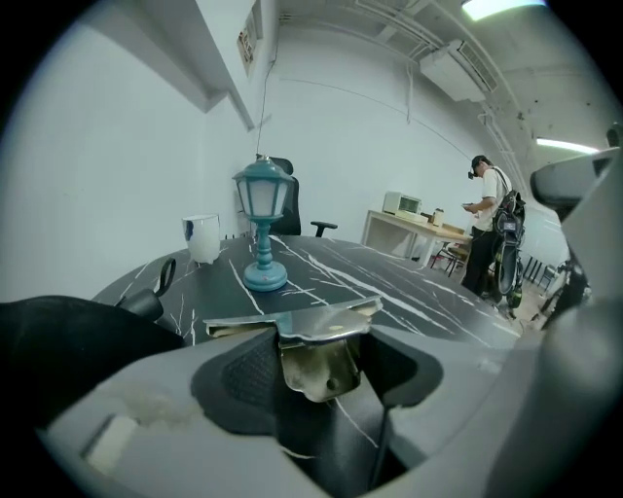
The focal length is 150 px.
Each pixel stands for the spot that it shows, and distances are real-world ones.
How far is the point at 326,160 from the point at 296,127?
17.77 inches

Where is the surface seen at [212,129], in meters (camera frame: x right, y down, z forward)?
(-0.556, -0.672, 0.567)

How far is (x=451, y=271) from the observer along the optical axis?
1.509 meters

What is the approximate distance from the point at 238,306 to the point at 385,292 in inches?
9.00

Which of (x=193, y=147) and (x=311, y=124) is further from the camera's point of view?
(x=311, y=124)

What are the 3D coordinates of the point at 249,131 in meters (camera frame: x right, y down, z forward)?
(-0.593, -1.108, 1.058)

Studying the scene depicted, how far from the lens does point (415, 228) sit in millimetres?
1027

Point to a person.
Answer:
(488,219)

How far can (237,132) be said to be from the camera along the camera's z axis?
79.8 centimetres

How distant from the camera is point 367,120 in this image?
49.45 inches

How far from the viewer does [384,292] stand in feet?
0.765

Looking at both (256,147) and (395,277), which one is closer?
(395,277)

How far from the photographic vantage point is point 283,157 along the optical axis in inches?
51.45

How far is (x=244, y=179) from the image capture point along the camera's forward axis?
0.473ft

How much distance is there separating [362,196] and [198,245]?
5.639 ft

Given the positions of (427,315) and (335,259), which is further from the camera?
(335,259)

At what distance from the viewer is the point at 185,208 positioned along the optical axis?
55.3cm

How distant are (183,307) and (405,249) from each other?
2.425m
